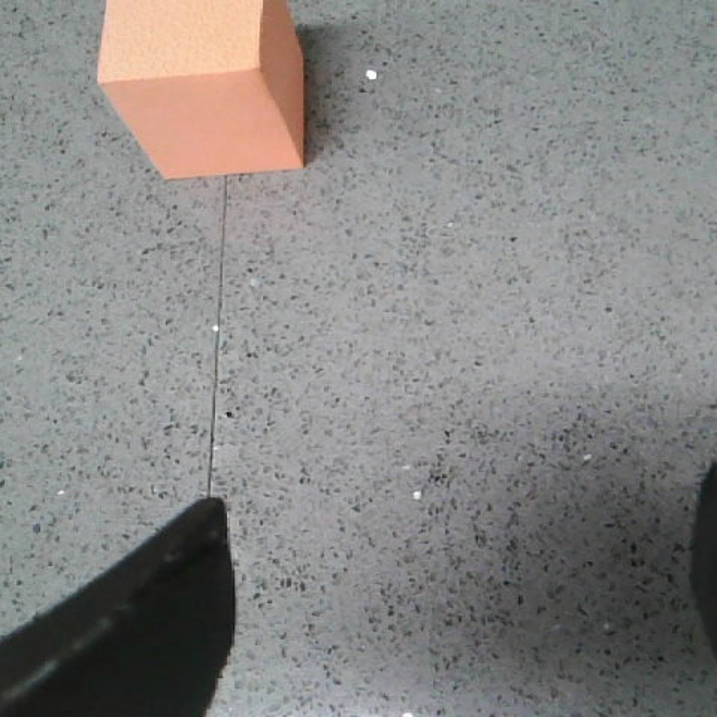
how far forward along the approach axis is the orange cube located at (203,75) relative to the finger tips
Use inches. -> 7.1 in
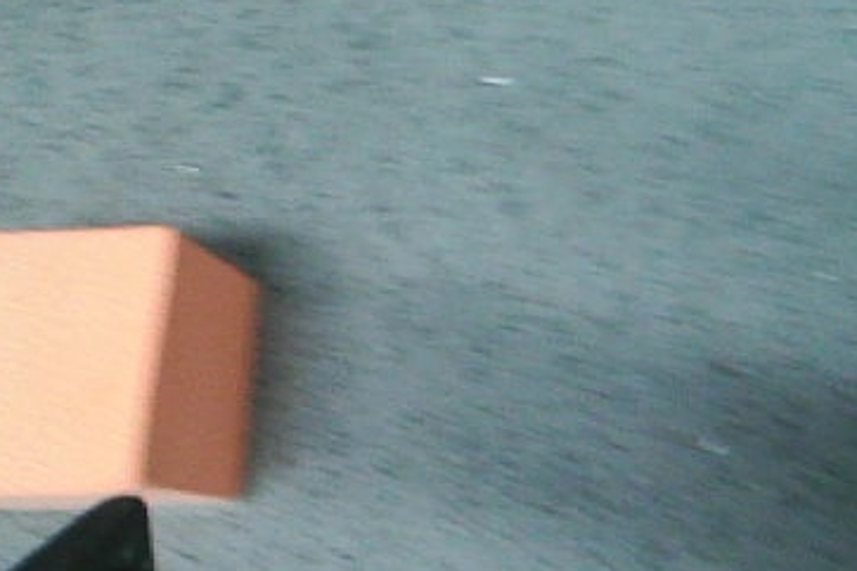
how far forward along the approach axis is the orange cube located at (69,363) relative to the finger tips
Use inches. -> 5.2 in
